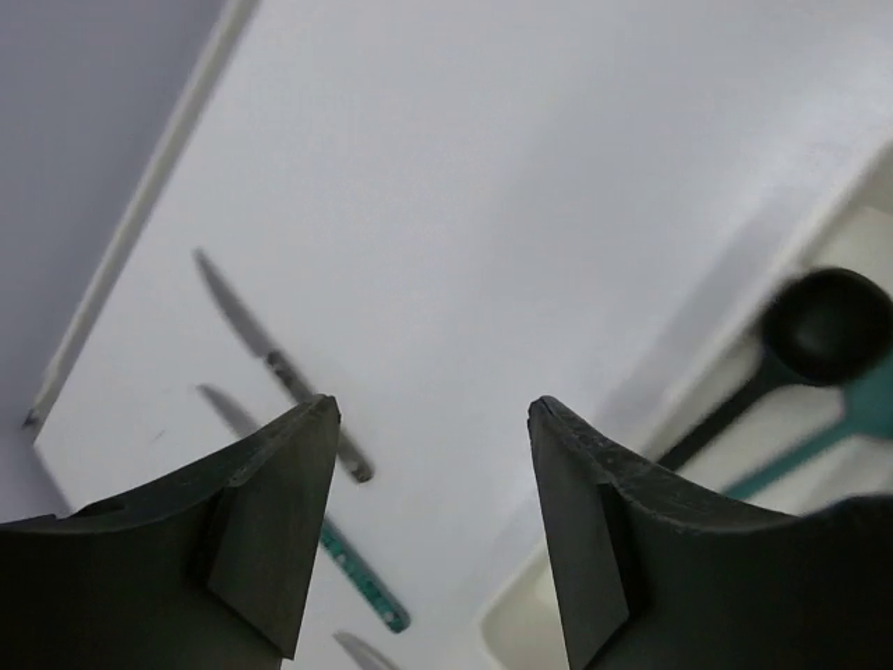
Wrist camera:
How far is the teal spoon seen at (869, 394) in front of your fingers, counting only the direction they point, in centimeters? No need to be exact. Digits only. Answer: 4
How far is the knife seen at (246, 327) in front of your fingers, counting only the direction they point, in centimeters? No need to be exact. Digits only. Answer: 18
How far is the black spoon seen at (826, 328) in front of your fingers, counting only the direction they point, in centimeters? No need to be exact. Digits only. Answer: 6
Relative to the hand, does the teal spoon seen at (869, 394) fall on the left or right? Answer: right
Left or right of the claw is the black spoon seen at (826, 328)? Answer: right
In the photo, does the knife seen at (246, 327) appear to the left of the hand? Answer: yes
